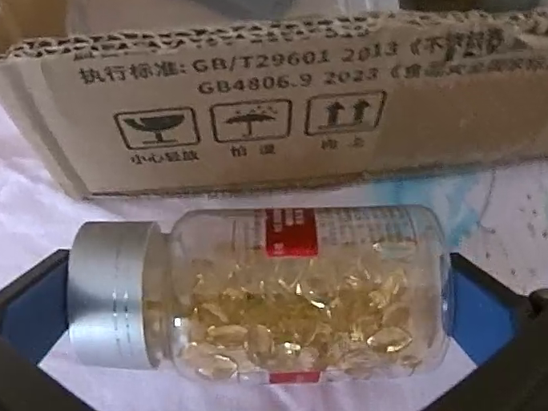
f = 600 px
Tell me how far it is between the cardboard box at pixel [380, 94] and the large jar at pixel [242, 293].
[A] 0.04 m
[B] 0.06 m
B

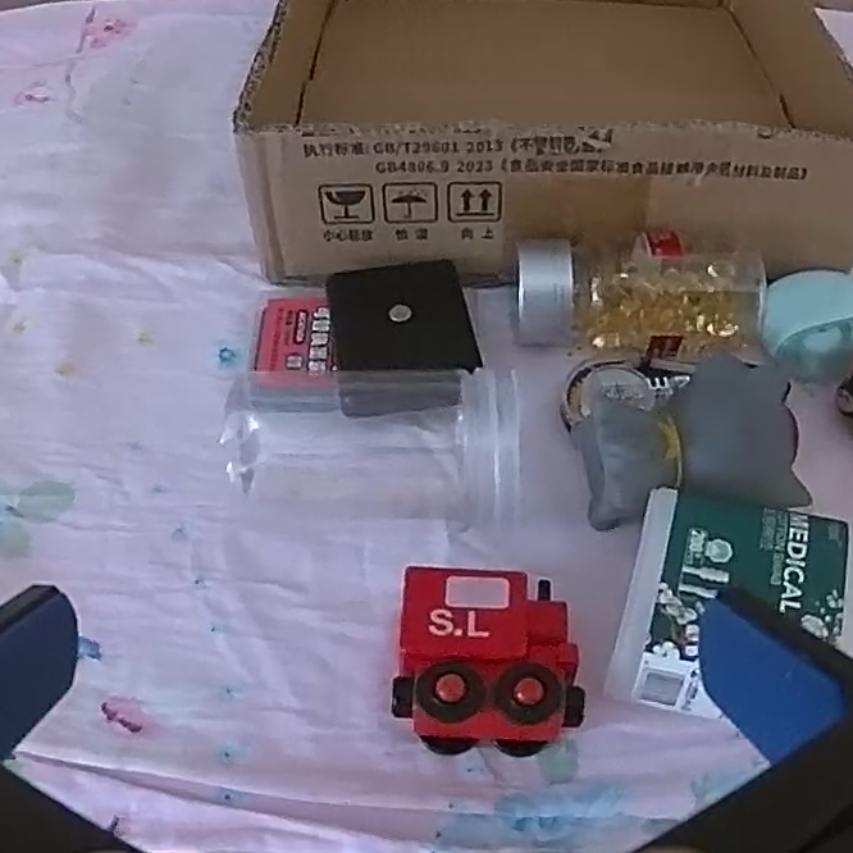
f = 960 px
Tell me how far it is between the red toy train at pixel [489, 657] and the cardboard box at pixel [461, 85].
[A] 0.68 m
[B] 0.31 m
B

